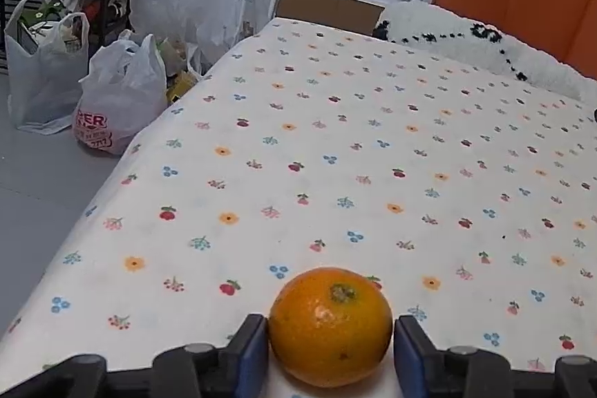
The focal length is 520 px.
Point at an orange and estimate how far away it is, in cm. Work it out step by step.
Location: (331, 318)
Endpoints: (273, 305), (386, 350)
Size in the image = √((386 - 273)² + (350 - 305)²) = 122 px
Real size ≈ 3.5 cm
Distance from the camera = focal length × real size / size in the image = 520 × 3.5 / 122 = 14.9 cm
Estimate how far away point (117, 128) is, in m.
1.32
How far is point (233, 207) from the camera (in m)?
0.22
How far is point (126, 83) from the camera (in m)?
1.25
